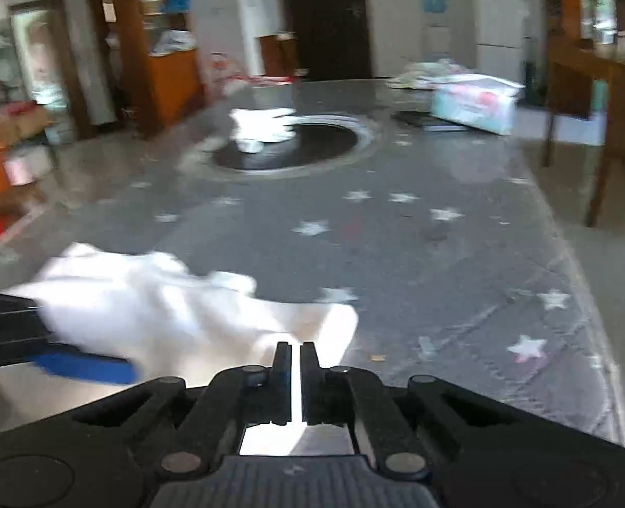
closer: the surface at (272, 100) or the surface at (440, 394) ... surface at (440, 394)
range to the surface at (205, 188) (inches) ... 17.8
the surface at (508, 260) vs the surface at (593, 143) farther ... surface at (593, 143)
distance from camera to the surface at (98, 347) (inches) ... 8.3
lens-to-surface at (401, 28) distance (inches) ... 145.3
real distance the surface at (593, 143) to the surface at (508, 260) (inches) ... 123.9
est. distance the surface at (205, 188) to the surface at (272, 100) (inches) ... 20.3
